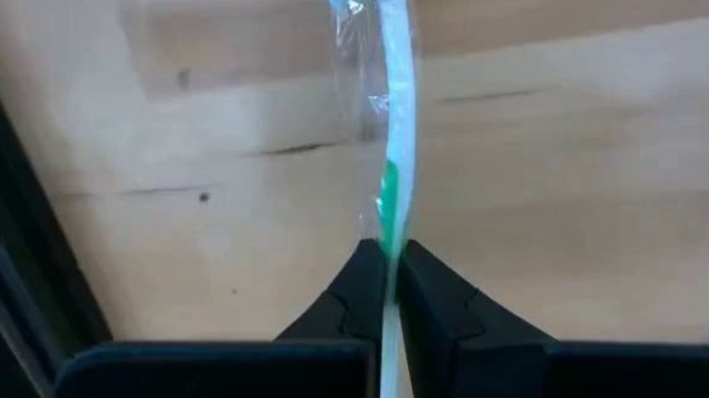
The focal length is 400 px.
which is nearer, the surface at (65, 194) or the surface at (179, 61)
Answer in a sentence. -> The surface at (179, 61) is closest.
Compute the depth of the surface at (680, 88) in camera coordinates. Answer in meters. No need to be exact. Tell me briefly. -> Around 0.10 meters.
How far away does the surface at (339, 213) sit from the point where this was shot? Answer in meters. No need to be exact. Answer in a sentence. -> I'd say 0.13 meters.
